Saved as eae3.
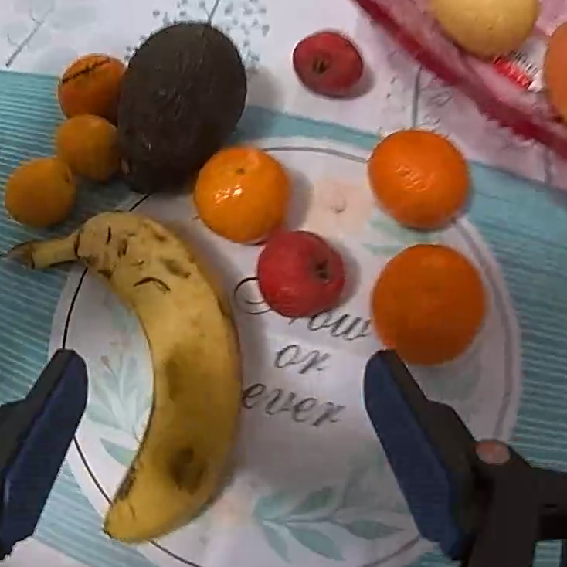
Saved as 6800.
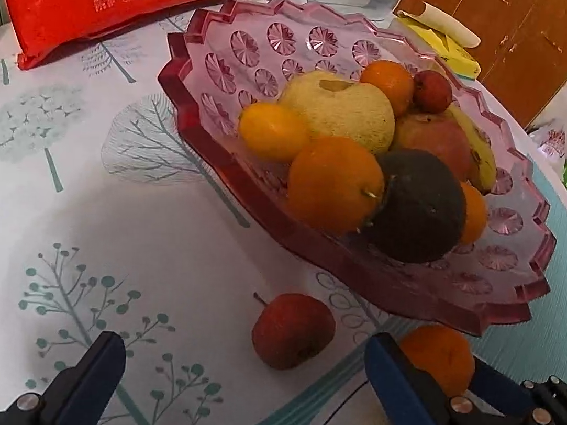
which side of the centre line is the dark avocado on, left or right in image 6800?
right
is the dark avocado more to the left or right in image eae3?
left
